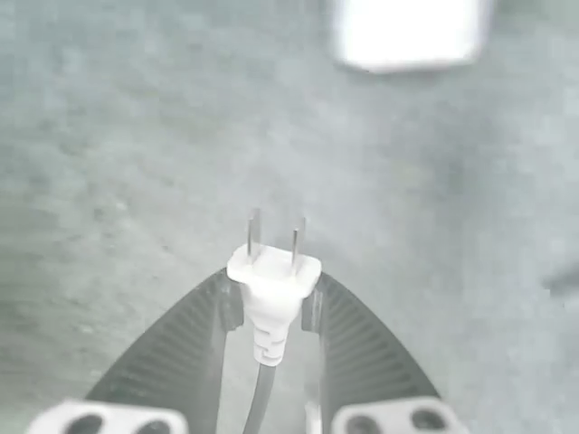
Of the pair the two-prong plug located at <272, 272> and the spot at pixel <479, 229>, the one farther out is the spot at pixel <479, 229>.
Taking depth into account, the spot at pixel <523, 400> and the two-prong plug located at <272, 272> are seventeen centimetres apart.
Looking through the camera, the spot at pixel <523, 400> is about twenty centimetres away.
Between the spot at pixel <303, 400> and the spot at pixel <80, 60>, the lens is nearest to the spot at pixel <80, 60>.
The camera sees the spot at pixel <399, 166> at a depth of thirteen centimetres.
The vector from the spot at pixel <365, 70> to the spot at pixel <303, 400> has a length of fourteen centimetres.
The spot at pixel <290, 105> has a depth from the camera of twelve centimetres.
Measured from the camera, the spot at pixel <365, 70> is twelve centimetres away.
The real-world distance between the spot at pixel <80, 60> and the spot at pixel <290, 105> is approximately six centimetres.
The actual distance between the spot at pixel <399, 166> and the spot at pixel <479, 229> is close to four centimetres.
